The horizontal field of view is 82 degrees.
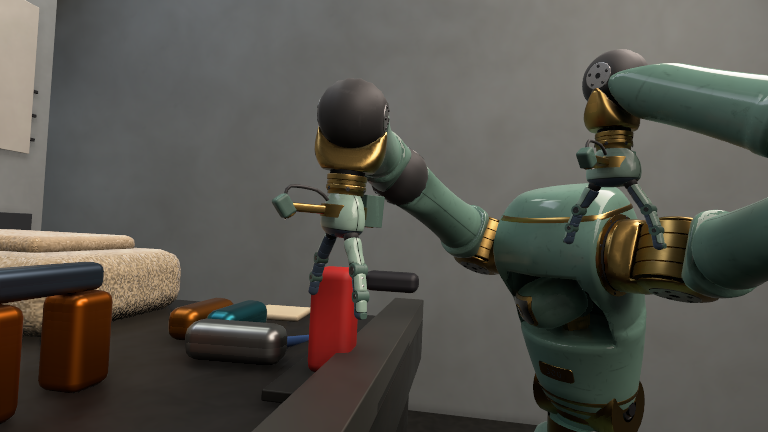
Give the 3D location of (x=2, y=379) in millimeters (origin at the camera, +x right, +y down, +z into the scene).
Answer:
(-316, 135, 368)

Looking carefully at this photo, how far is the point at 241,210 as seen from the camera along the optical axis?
8.174ft

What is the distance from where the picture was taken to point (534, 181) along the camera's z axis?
221.8 centimetres

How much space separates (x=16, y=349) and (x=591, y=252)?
636mm

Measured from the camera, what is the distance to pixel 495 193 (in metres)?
2.25

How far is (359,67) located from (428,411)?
1.84 metres

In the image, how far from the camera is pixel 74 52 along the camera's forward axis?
2728mm

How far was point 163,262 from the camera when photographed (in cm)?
84.7

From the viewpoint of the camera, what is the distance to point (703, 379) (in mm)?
2052

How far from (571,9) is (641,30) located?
1.133 feet

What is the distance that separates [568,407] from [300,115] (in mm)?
2086

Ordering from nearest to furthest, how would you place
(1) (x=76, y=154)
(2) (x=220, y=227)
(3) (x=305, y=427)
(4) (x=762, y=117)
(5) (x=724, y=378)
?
(3) (x=305, y=427) → (4) (x=762, y=117) → (5) (x=724, y=378) → (2) (x=220, y=227) → (1) (x=76, y=154)

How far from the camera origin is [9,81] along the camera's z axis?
1564mm

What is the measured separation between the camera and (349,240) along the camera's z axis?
1.292 ft

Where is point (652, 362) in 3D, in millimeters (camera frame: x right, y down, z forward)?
(1263, 689, 2092)

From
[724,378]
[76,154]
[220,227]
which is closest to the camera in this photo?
[724,378]

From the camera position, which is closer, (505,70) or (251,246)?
(505,70)

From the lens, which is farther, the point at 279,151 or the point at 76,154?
the point at 76,154

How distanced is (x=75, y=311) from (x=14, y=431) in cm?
11.3

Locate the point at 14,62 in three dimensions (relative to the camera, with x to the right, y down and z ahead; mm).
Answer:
(-1312, -545, 1579)

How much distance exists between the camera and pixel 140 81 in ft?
8.65

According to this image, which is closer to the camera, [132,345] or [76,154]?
[132,345]

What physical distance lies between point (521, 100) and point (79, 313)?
7.114 feet
